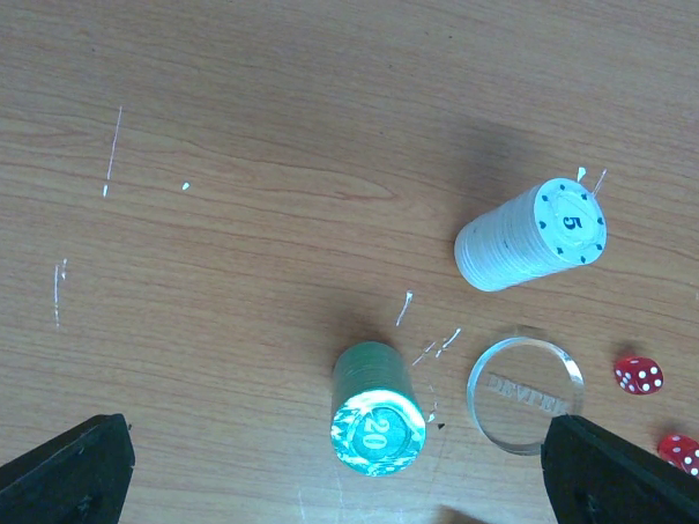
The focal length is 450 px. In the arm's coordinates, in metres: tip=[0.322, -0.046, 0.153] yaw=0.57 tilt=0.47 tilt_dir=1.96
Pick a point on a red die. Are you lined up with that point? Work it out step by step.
Red die: pixel (640, 376)
Where the gripper would land: (313, 355)
Error right in the picture ≈ 0.168 m
Error up in the picture ≈ -0.013 m
Picture right, in the arm's axes = (cos(yaw), sin(yaw)) = (cos(0.57), sin(0.57)) = (0.842, 0.540)
Picture up, in the arm's axes = (-sin(yaw), cos(yaw)) = (-0.540, 0.842)
Move = error right * picture right + error up * picture up = 0.168 * (0.842, 0.540) + (-0.013) * (-0.540, 0.842) = (0.148, 0.080) m
New position = tip + move = (0.322, -0.046) + (0.148, 0.080) = (0.470, 0.034) m
Length of the move = sqrt(0.148^2 + 0.080^2) = 0.168 m
Lined up (within 0.02 m)? 0.168 >= 0.02, so no
